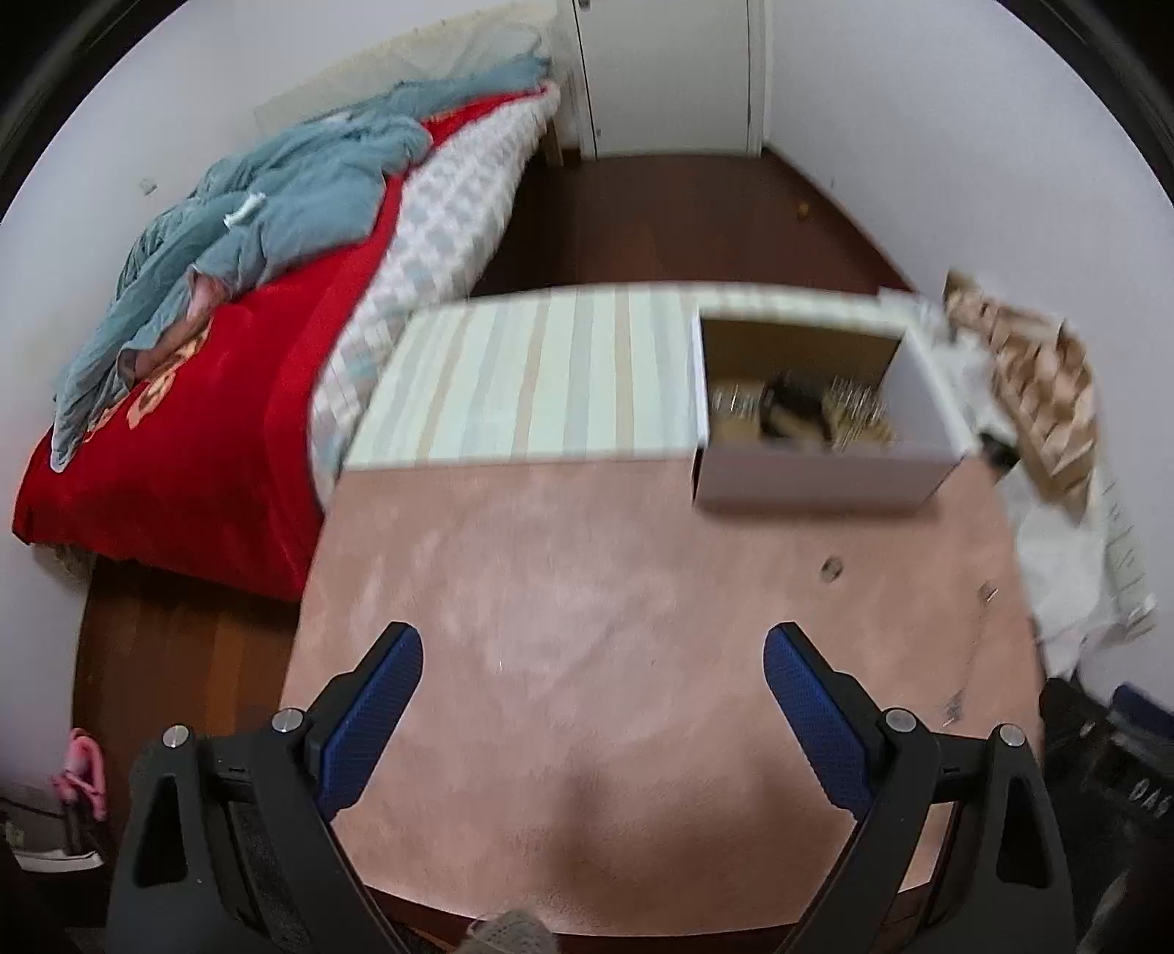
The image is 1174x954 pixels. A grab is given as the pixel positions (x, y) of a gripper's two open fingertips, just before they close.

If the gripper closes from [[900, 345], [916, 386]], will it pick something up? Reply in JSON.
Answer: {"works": false, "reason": "finger_hits_object"}

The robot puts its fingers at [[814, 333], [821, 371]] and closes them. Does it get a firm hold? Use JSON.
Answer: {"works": true}

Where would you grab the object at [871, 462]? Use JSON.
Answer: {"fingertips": [[666, 394], [726, 399]]}

